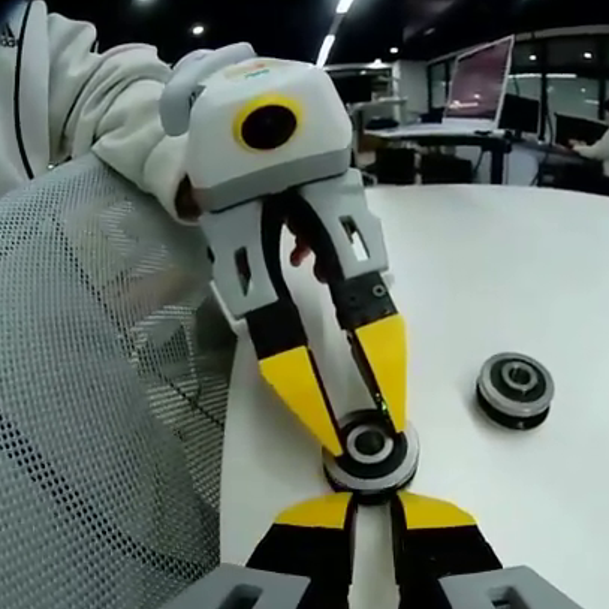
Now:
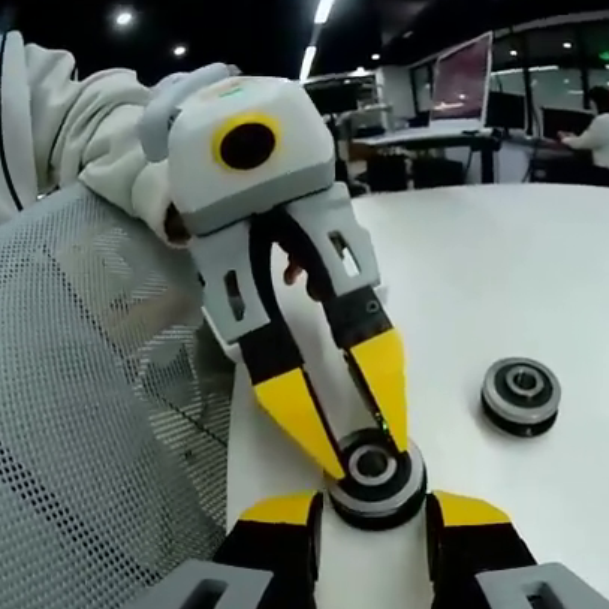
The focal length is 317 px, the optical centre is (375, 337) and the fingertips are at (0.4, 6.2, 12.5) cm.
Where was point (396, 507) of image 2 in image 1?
[390, 486]
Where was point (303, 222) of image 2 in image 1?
[316, 205]
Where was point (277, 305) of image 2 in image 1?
[285, 284]
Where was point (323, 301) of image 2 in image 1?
[330, 283]
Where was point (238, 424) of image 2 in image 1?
[237, 400]
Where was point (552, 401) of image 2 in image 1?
[545, 397]
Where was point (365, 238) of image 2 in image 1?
[376, 225]
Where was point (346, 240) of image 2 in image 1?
[357, 225]
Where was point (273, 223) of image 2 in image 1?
[285, 205]
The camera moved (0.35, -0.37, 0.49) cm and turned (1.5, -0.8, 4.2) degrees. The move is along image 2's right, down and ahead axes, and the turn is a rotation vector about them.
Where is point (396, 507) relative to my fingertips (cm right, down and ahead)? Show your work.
Match in image 1: (390, 486)
Lens distortion: too large to triangulate
Estimated depth ≈ 10.9 cm
Right of the camera ≈ 0.8 cm
Down from the camera ≈ 6.5 cm
From the fingertips = (right, down, depth) − fingertips = (0.8, 6.5, 10.9) − (0.4, 6.2, 12.5) = (0.4, 0.3, -1.6) cm
Between the fingers? yes
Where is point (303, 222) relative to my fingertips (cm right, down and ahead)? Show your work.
Match in image 1: (316, 205)
Lens distortion: small
Corrected for the turn = (316, 205) rotated by (-1.5, 0.8, -4.2) degrees = (312, 219)
Disparity in x = 312 − 303 = 9 px, too small to triangulate
Estimated depth ≈ 13.4 cm
Right of the camera ≈ -3.3 cm
Down from the camera ≈ -5.2 cm
From the fingertips = (right, down, depth) − fingertips = (-3.3, -5.2, 13.4) − (0.4, 6.2, 12.5) = (-3.7, -11.4, 0.9) cm
Between the fingers? no
